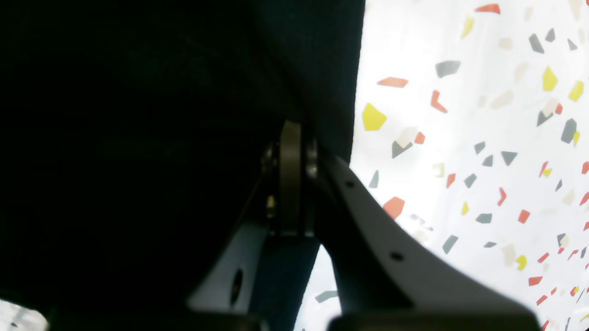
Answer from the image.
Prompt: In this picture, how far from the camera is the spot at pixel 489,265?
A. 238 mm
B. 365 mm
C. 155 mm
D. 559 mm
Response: C.

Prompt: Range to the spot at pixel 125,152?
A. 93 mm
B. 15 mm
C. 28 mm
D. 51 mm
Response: A.

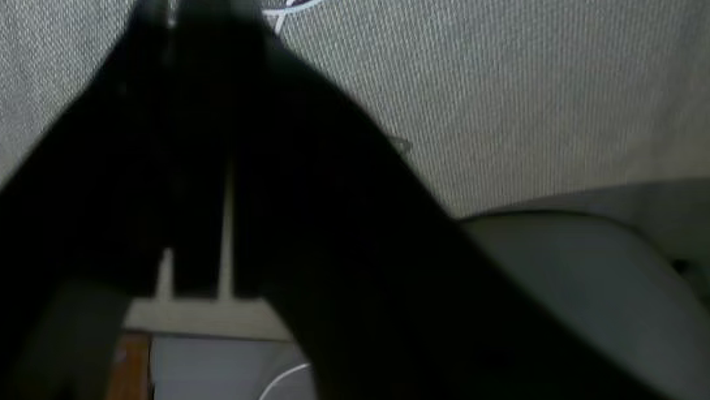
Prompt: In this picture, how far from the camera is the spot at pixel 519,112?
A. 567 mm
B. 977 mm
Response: B.

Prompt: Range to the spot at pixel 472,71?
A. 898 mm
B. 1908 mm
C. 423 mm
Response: A.

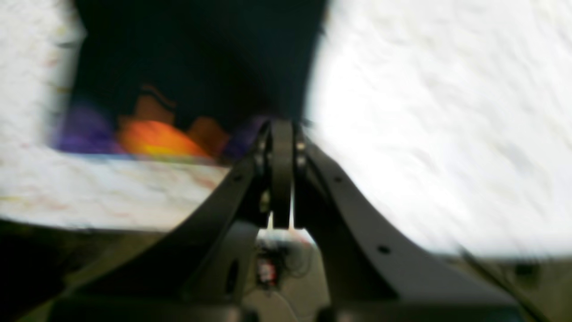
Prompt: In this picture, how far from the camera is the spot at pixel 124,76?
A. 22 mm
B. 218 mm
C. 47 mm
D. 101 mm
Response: B.

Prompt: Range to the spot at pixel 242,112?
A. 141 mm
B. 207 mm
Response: B.

